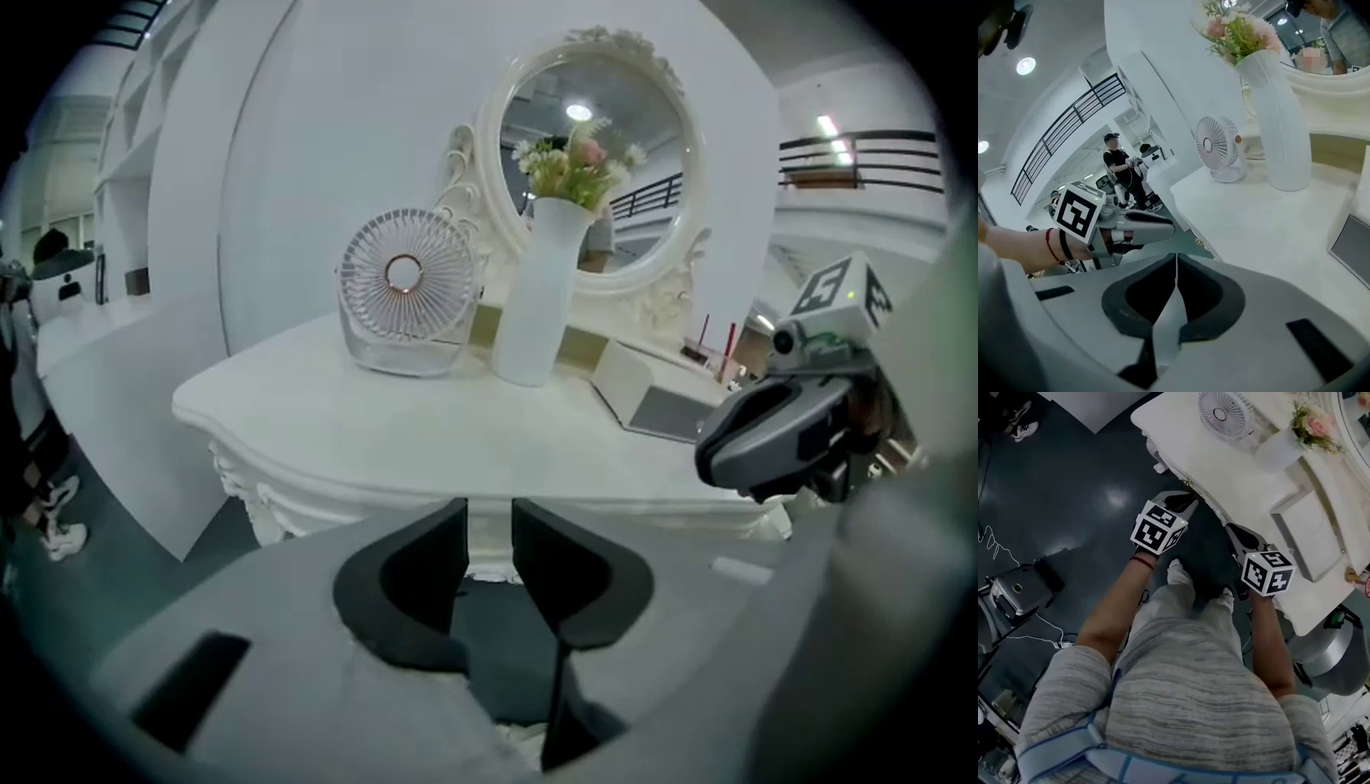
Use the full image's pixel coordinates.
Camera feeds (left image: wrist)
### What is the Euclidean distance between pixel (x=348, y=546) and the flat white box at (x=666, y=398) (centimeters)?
Straight line: 33.0 cm.

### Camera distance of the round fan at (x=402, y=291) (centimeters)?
22.0 cm from the camera.

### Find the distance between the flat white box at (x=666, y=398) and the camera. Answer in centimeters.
Approximately 25.0 cm.

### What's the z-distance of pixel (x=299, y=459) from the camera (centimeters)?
Close to 13.7 cm.

